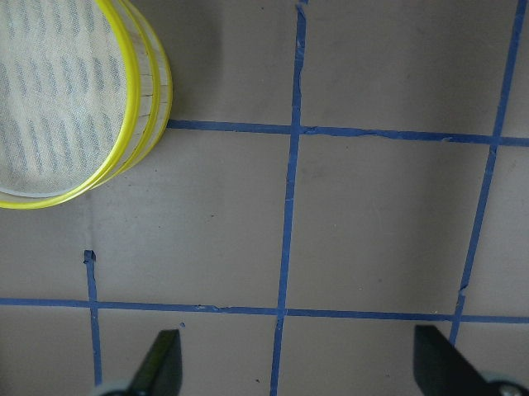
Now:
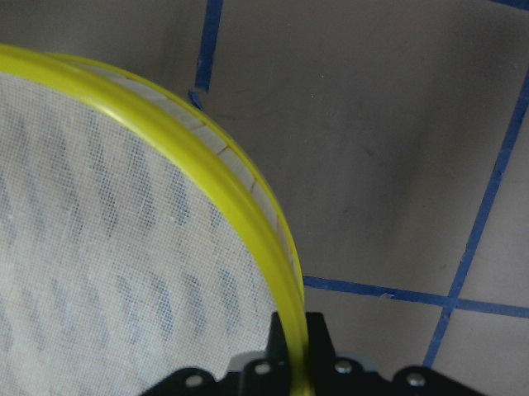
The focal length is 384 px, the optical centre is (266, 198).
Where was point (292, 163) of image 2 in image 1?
[367, 46]
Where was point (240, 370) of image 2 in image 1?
on the gripper
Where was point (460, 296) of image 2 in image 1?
[502, 135]
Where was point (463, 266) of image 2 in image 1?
[500, 110]
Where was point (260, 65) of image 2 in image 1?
out of view
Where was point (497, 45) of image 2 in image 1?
out of view
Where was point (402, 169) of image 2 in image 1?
[445, 40]
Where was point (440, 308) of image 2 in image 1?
[488, 145]
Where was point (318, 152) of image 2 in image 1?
[385, 35]
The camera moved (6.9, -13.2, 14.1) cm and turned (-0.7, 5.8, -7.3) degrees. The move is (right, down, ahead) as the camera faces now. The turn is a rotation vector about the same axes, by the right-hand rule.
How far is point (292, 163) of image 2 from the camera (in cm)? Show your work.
Match in image 1: (367, 46)
Lens distortion: small
Without the rotation = (367, 46) rotated by (0.7, -5.8, 7.3) degrees = (345, 56)
Parallax in y = 56 - 163 = -107 px
Pixels from centre = 56 - 198 = -142 px
Depth = (focal length × move down - pixels from centre × move ahead) / parallax = (384 × (-13.2) - (-142) × 14.1) / (-107) = (-5068.8 - (-2002.2)) / (-107) = -3066.6 / (-107) = 28.7 cm
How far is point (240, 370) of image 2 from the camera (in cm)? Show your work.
Match in image 1: it moves with the camera, so can't triangulate
Estimated depth ≈ 12.0 cm
